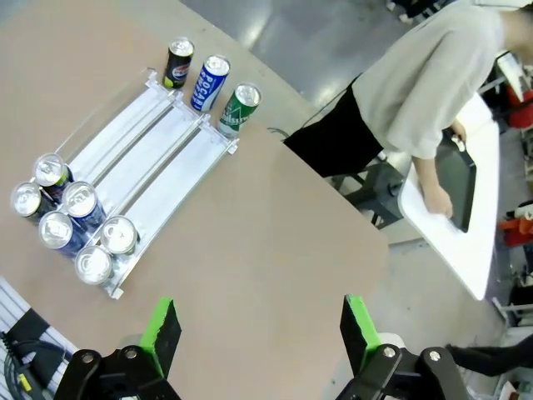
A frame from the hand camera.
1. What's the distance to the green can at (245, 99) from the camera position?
About 20.4 inches.
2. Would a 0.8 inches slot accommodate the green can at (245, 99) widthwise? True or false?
false
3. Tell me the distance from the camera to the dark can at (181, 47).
20.0 inches, roughly.
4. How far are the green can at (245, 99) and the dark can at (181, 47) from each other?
About 6.6 inches.
